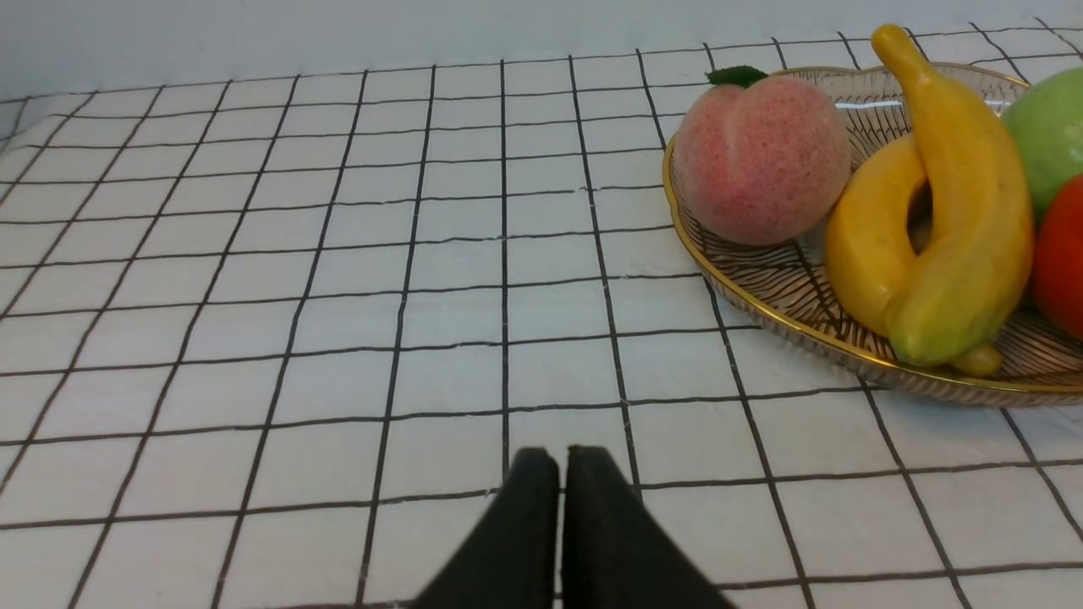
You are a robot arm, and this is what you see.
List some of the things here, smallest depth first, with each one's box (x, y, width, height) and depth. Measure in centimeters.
yellow banana: [871, 25, 163, 341]; 27.8 cm
yellow banana: [824, 134, 177, 243]; 31.3 cm
pink peach: [672, 75, 179, 171]; 31.5 cm
green apple: [1002, 67, 81, 156]; 32.0 cm

